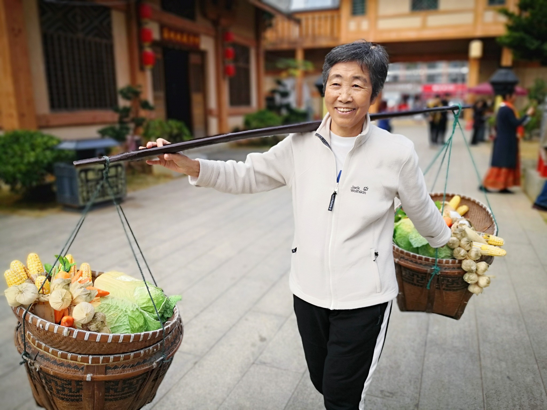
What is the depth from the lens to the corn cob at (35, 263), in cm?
193.6
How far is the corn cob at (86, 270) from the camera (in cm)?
196.6
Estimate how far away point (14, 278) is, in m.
1.78
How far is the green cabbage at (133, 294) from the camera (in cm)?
191.4
